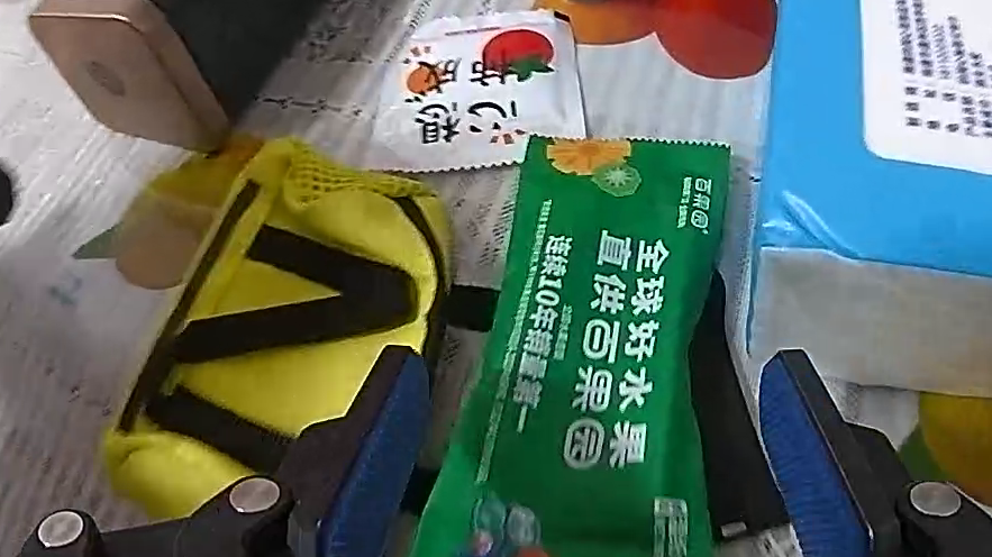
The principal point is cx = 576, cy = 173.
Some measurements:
Where would the yellow pouch be in the camera's coordinate system (x forward, y right, z down)? Give x, y, z in cm. (15.3, -7.7, 3.0)
Please state where the small white sachet is relative to the camera as three numbers (x, y, z) in cm, using axes x forward, y right, z down. (20.8, -3.3, -2.9)
Give the position of the blue tissue pack in the camera frame (x forward, y right, z down), in cm. (12.1, 7.2, -1.9)
